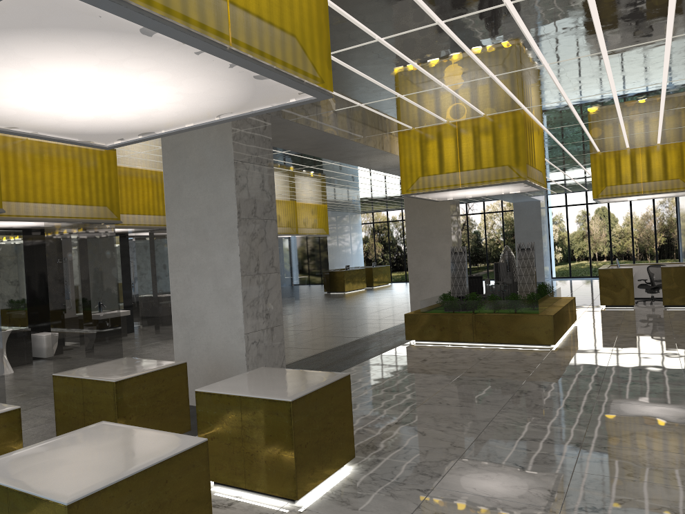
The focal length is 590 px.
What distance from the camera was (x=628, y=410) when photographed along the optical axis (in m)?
10.3

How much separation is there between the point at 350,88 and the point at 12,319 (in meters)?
10.7

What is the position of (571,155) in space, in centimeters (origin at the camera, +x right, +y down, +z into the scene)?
(868, -396, 2603)

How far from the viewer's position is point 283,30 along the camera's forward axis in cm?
490

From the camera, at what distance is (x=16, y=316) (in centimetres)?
1470

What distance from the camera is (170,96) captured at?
5.09 meters

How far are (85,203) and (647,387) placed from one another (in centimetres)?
1263

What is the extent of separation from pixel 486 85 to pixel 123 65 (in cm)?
1020

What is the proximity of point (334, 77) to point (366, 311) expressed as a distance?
17.2 metres

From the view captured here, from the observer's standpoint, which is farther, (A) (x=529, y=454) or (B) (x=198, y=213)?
(B) (x=198, y=213)

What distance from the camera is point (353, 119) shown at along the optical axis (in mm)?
14891

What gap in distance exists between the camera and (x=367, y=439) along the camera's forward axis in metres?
8.63

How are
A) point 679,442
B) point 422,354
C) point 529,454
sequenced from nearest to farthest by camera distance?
point 529,454
point 679,442
point 422,354

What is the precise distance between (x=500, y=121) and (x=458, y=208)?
7726 mm

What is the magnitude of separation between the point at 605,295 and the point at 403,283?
2390 centimetres

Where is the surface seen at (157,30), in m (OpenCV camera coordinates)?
(-1.14, -1.43, 3.57)

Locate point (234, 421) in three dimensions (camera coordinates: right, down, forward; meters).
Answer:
(-1.20, 1.85, 6.49)

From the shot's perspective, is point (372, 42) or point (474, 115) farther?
point (474, 115)

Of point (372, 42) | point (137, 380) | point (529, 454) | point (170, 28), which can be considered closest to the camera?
point (170, 28)

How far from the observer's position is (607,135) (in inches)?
842

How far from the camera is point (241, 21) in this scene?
4.31 meters

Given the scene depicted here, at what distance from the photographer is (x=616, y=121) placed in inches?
748

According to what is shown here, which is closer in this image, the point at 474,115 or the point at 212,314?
the point at 212,314
